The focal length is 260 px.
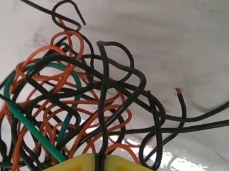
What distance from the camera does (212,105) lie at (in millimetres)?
162

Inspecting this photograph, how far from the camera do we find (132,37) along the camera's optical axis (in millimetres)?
177

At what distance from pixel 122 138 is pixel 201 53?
0.077 metres

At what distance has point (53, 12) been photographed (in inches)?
7.81

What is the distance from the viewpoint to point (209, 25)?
155 millimetres

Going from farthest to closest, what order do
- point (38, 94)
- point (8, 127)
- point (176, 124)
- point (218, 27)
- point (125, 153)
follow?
point (8, 127) → point (38, 94) → point (125, 153) → point (176, 124) → point (218, 27)

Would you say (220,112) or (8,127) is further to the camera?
(8,127)

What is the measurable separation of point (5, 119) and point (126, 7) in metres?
0.163

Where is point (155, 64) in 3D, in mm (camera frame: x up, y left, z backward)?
(14, -27, -174)

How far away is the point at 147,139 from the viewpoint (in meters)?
0.181

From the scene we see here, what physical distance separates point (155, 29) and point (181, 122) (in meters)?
0.063

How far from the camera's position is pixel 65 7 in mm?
198

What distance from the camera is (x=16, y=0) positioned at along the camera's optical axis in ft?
0.720

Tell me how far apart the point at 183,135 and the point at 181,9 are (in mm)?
81

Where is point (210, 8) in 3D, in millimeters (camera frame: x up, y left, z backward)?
(46, -57, -153)

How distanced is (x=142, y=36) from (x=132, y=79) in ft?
0.103

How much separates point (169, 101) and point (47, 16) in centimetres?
11.9

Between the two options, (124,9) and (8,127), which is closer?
(124,9)

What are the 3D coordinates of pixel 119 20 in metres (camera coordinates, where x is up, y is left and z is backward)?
(0.046, -0.003, -0.180)

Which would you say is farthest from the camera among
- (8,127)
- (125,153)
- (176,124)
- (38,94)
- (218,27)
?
(8,127)

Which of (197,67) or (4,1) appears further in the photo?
(4,1)

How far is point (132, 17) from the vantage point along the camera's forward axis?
0.175 metres

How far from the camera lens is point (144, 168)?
0.080 metres
